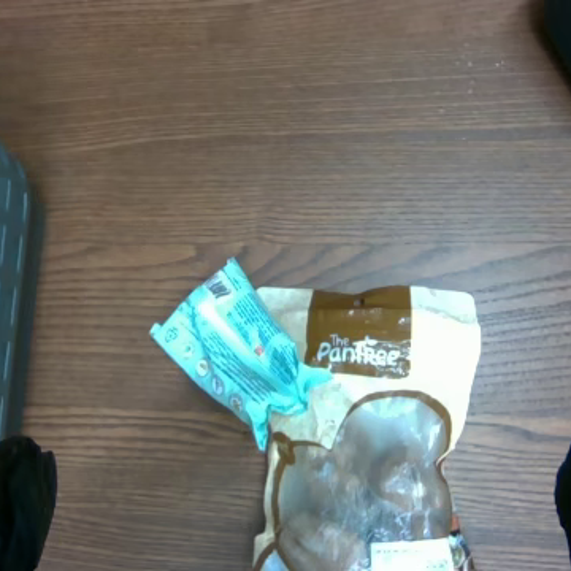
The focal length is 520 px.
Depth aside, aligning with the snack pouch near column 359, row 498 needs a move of 2 inches to the right and 7 inches down.
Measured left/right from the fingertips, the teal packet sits 2 inches to the left.
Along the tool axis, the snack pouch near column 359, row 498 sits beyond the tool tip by 6 inches.
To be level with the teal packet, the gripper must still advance 8 inches.
